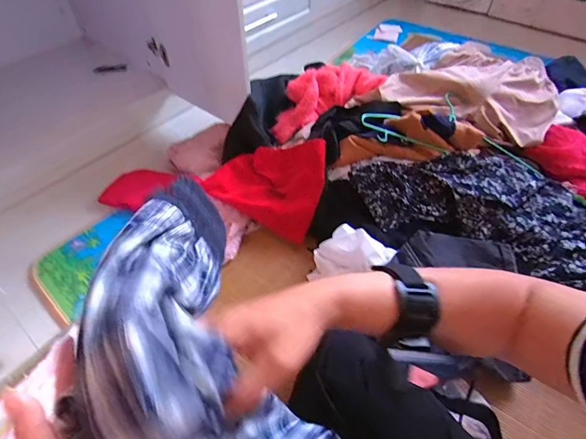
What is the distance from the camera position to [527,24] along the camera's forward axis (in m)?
1.59

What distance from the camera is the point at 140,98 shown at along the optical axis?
1215mm

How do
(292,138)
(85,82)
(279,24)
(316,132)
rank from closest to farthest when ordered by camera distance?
(316,132) → (292,138) → (85,82) → (279,24)

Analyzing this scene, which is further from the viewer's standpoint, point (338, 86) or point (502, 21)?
point (502, 21)

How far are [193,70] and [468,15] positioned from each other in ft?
5.10

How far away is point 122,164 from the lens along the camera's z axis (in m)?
1.24

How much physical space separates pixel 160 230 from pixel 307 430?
0.30 m

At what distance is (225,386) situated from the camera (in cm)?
23.1

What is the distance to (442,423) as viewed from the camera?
0.52 meters

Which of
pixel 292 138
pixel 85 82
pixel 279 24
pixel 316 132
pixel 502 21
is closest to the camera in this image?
pixel 316 132

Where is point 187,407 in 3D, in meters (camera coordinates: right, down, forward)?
(-0.059, 0.106, 0.204)

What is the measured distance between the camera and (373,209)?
2.488 ft

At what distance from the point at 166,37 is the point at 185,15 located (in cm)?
10.8

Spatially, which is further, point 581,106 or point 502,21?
point 502,21

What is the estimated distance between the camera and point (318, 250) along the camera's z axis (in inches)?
29.77

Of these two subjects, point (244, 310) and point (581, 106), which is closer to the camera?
point (244, 310)

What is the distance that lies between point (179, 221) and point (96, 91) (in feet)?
3.63

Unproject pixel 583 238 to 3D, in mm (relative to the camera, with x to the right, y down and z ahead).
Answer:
(585, 38, 742)

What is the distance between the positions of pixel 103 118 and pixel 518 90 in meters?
1.24

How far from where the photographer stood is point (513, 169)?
31.99 inches

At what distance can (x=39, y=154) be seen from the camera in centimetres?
114.7

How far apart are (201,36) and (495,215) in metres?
0.81

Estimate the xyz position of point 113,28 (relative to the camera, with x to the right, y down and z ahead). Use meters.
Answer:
(-0.556, -0.592, 1.117)
